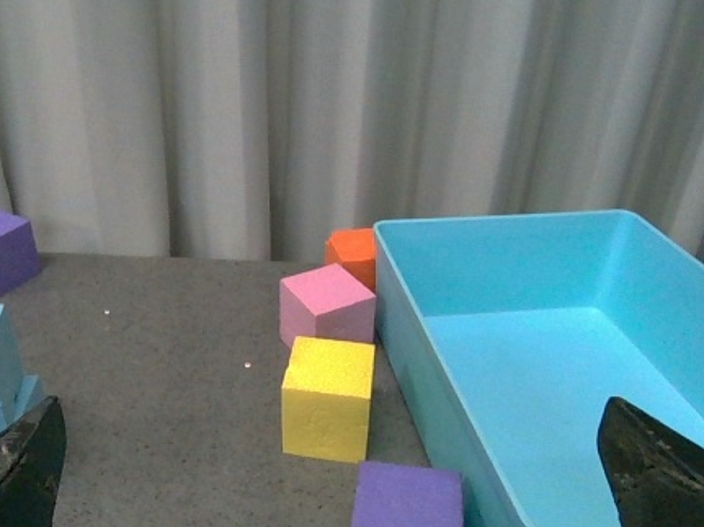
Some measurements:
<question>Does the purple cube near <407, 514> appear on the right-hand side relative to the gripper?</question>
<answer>Yes</answer>
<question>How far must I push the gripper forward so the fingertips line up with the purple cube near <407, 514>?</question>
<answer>16cm</answer>
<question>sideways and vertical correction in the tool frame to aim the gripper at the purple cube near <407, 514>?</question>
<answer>Right by 7cm; down by 22cm</answer>
